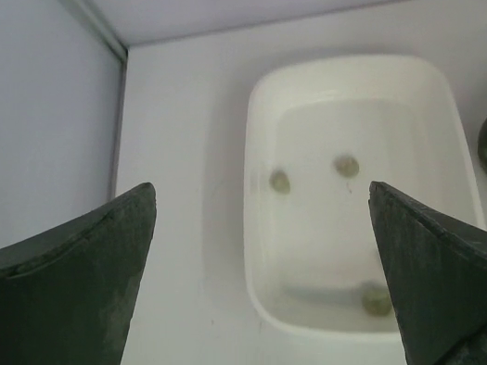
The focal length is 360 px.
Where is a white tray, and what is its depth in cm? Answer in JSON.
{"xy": [385, 110], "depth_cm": 56.1}
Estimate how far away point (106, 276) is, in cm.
10.2
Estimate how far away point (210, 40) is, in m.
0.689
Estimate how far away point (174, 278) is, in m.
0.516
